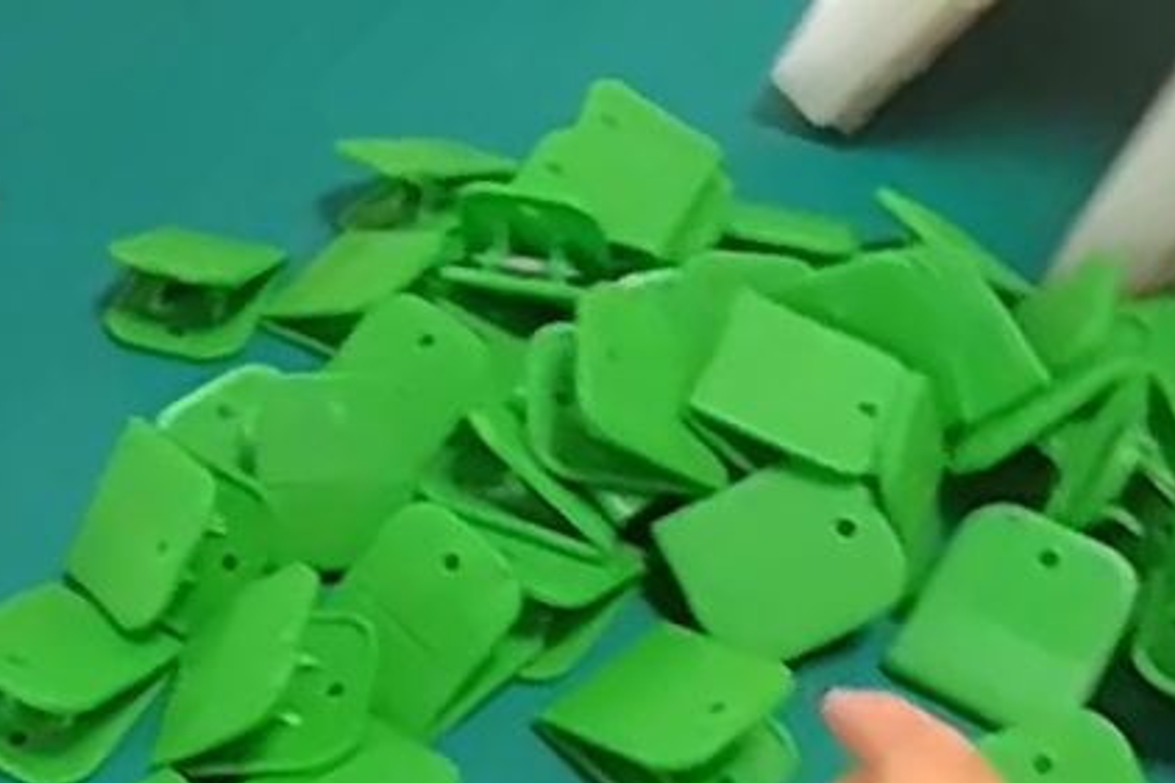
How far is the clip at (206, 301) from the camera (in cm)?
57.9
